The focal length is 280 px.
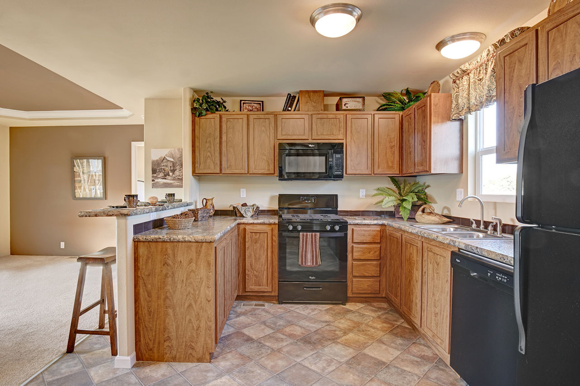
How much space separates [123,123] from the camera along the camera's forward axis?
4.98 m

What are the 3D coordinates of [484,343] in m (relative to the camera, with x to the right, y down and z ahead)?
(1.07, 0.83, 1.52)

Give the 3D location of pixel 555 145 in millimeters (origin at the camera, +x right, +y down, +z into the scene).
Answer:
(855, -152, 891)

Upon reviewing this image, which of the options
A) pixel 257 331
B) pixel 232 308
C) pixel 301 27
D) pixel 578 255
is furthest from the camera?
pixel 232 308

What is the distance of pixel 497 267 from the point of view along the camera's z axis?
1.44m

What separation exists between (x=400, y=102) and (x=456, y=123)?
81 centimetres

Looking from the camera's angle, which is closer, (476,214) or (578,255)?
(578,255)

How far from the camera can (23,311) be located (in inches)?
110

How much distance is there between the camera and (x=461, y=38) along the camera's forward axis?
2201mm

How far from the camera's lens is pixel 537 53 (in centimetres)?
156

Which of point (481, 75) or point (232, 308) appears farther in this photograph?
point (232, 308)

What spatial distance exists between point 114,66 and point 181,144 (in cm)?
114

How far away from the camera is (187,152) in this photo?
10.9 feet

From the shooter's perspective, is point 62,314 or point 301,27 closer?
point 301,27

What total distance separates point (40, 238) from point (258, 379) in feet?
18.3

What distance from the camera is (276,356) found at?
6.79 ft

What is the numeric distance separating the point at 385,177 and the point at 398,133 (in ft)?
1.99

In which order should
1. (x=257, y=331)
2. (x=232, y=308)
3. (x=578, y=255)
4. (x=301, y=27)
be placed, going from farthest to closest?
(x=232, y=308), (x=257, y=331), (x=301, y=27), (x=578, y=255)

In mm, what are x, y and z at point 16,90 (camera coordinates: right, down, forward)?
(-3658, -1368, 3693)

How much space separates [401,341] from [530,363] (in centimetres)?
147

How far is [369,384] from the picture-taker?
1769 millimetres

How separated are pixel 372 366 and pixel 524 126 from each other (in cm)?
178

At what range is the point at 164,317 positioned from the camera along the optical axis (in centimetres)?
199
